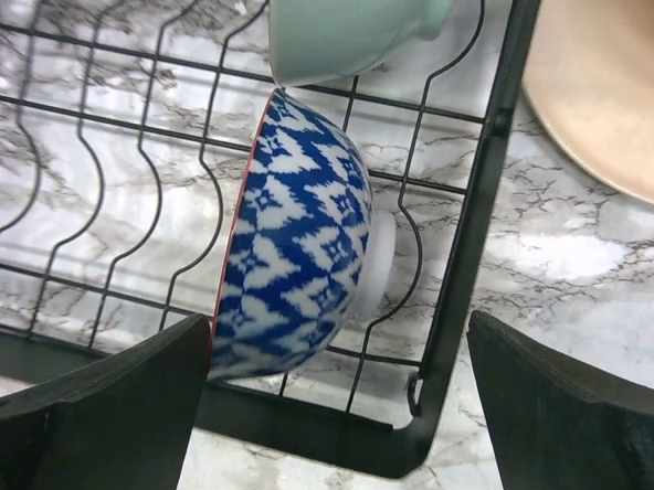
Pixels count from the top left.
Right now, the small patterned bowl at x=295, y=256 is 3.3 cm from the gripper tips.
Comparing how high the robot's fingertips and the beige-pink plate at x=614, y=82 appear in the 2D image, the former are lower.
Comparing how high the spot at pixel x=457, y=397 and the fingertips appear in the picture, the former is lower.
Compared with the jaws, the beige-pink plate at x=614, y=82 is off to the right.
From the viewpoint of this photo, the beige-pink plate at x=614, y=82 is 22.4 cm away.
